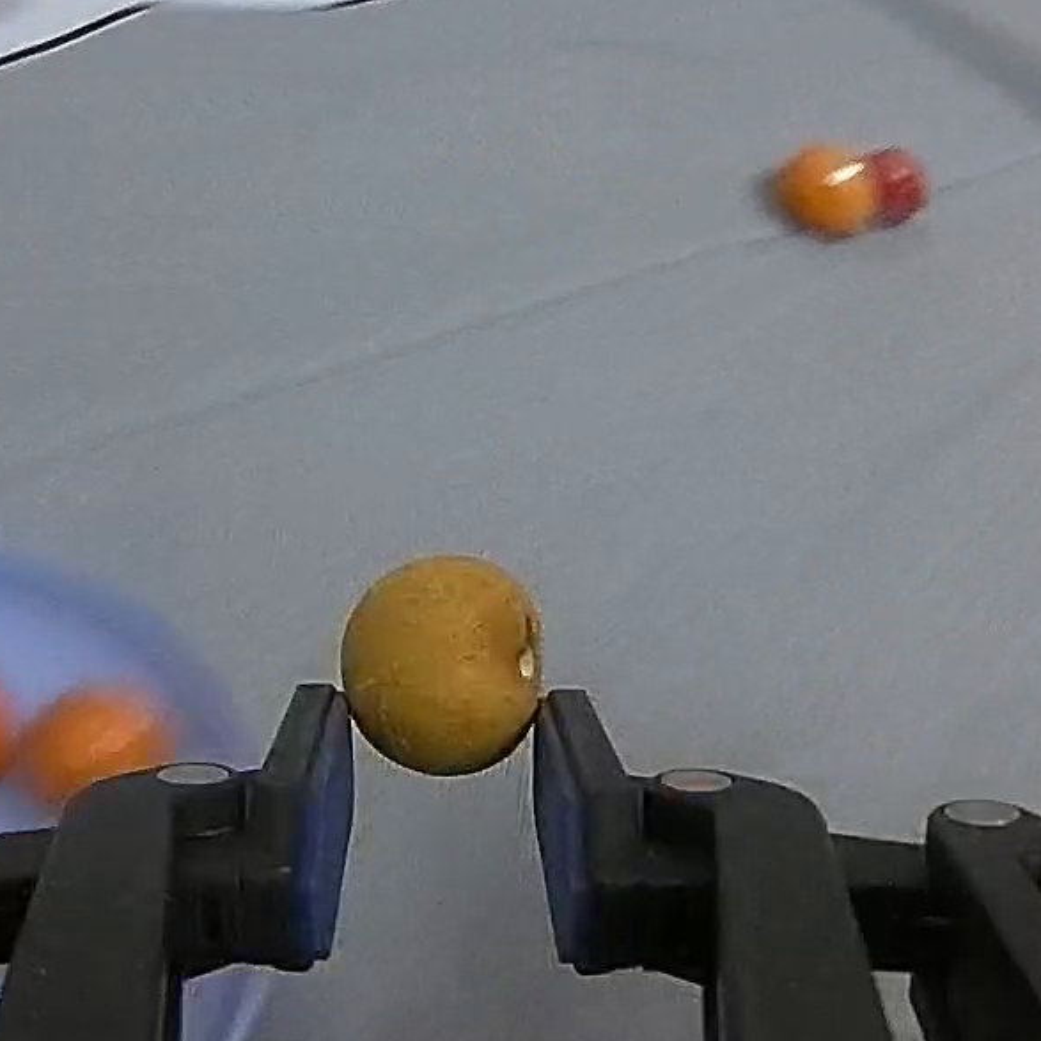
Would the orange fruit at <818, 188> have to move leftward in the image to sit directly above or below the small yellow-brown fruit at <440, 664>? yes
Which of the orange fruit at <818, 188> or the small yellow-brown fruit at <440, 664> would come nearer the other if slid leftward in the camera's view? the orange fruit
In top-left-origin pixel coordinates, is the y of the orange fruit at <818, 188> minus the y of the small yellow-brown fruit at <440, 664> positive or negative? negative
